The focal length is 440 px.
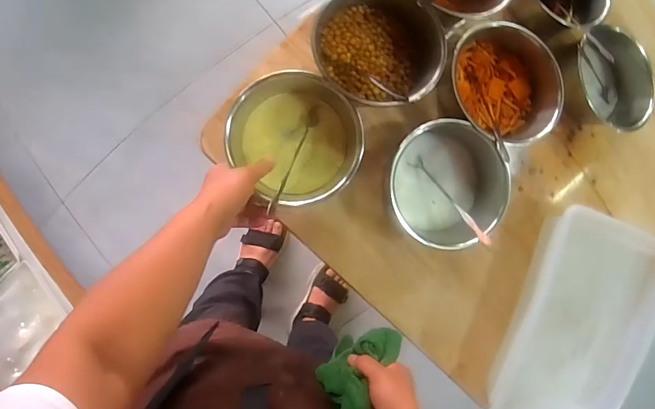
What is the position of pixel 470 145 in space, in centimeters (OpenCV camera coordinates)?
(20.2, -8.8, 59.4)

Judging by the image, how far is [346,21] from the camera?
0.535 meters

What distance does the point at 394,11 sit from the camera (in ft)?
1.788

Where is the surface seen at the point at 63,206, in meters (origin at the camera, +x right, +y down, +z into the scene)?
(-0.724, -0.016, 1.045)

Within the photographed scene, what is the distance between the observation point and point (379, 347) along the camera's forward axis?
1.611 ft

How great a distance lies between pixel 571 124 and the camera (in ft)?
1.987

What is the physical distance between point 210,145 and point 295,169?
0.123 metres

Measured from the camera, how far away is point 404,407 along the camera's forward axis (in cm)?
42.8

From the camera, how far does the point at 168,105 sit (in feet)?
3.392

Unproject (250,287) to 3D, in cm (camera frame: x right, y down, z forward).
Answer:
(-17.9, 19.1, 98.5)

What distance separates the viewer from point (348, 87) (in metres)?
0.564

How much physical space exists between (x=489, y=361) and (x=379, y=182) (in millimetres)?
347

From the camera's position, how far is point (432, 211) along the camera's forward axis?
58.9 cm

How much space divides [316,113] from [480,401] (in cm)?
55.4

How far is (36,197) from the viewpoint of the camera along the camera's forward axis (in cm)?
102.9

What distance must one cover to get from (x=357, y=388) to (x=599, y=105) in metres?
0.568

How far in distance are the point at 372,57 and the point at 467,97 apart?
0.141 metres
